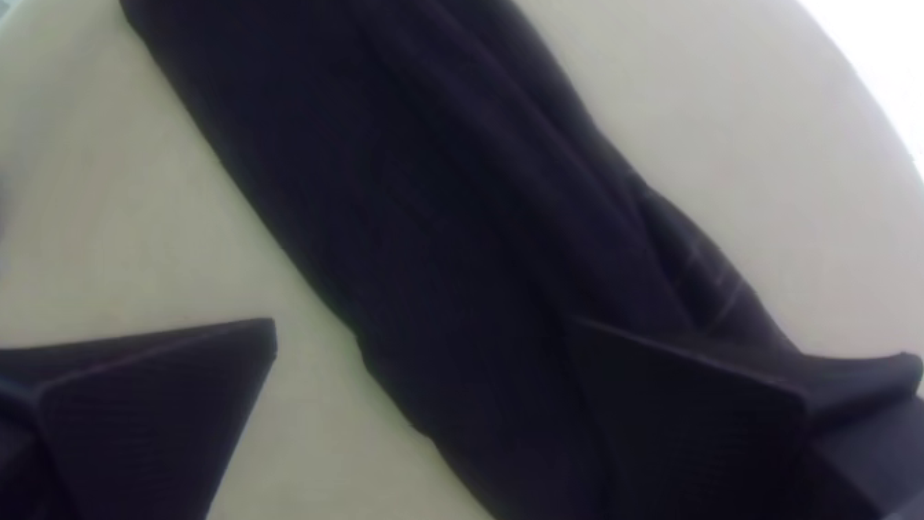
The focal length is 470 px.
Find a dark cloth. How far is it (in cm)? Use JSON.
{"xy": [469, 226], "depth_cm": 23.6}
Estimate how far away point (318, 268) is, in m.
0.25
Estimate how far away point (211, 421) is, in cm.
7.7
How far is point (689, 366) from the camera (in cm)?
6.1
